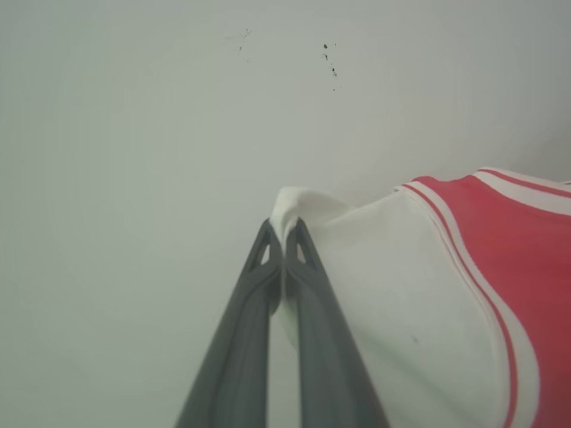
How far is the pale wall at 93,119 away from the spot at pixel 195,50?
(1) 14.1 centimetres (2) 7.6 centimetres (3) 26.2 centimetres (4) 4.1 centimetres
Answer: (1)
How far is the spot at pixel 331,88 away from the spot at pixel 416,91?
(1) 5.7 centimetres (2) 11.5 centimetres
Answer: (2)
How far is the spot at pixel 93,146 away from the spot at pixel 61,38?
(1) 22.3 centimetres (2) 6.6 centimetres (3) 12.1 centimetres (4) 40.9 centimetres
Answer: (3)
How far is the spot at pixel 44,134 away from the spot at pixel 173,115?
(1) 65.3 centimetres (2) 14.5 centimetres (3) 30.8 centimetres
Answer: (2)
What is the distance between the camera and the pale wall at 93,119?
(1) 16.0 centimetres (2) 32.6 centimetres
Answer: (2)
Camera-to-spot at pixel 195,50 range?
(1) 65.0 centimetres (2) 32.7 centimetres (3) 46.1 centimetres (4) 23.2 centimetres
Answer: (2)
